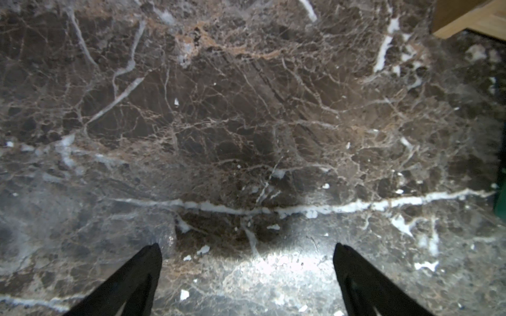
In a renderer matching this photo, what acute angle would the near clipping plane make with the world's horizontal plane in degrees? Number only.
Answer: 5
